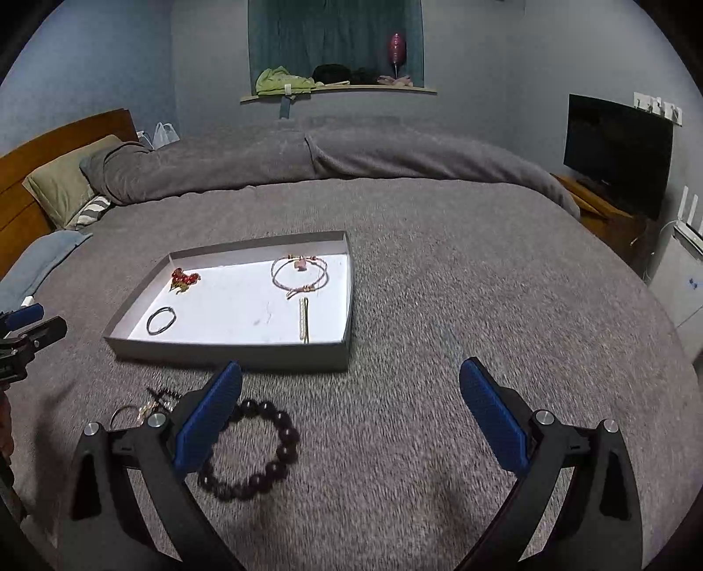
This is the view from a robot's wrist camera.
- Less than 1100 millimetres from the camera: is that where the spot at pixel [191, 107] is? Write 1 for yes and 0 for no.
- 0
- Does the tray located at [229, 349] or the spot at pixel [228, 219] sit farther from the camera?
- The spot at pixel [228, 219].
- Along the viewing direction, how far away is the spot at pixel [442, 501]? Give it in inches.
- 5.0 inches.
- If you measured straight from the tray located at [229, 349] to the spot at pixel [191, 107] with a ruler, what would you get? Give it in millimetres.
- 2563 millimetres.
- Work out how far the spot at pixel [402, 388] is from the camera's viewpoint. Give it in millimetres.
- 201 millimetres.
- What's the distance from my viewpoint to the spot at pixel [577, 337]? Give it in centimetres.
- 20.8 centimetres.
